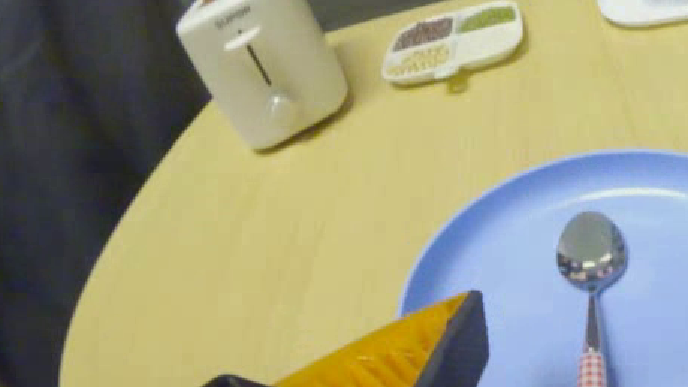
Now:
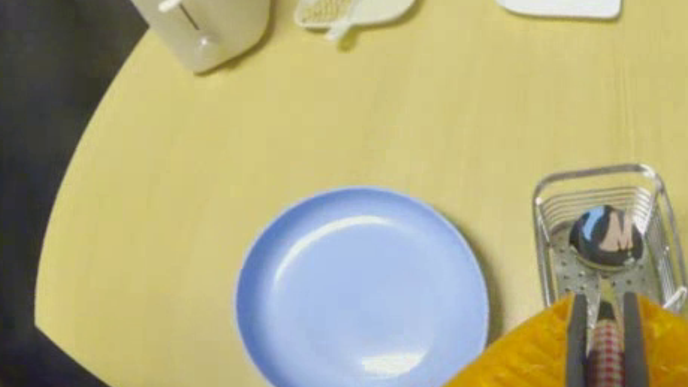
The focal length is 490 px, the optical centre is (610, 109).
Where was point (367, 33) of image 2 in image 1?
[476, 75]
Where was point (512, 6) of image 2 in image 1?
[629, 21]
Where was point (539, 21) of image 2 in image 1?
[661, 28]
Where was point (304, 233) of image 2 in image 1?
[491, 254]
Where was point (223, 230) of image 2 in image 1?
[345, 292]
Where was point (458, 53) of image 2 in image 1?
[596, 64]
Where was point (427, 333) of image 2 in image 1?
out of view
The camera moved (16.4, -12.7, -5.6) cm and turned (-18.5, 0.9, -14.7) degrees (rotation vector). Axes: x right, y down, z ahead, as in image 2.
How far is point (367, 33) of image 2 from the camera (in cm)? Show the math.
In image 1: (476, 75)
Lens distortion: too large to triangulate
Depth ≈ 49.3 cm
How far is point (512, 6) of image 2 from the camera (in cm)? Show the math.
In image 1: (629, 21)
Lens distortion: too large to triangulate
Depth ≈ 50.7 cm
